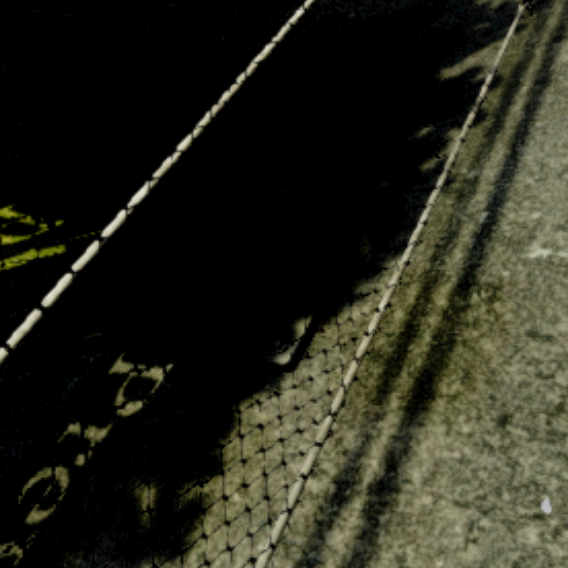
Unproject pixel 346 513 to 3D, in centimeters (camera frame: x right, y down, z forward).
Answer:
(24, 87, 286)

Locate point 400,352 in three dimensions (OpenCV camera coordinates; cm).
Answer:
(54, 29, 329)

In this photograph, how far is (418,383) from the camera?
122 inches

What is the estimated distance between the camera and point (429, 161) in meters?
4.26

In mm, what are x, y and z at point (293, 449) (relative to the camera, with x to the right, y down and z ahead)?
(32, 713, 3223)

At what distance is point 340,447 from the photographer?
10.2ft

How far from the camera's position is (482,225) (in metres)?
3.59

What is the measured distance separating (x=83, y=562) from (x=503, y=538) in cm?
197

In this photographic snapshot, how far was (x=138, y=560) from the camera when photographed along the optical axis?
10.7ft

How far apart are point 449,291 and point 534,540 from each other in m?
1.21

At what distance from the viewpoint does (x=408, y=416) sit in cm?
302

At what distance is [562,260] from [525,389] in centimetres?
68

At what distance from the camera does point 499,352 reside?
10.2 feet

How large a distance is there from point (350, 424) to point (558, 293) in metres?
1.13

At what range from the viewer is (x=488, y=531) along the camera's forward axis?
2.60m

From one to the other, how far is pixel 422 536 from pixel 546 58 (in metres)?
3.27

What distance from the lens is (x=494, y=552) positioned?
255cm
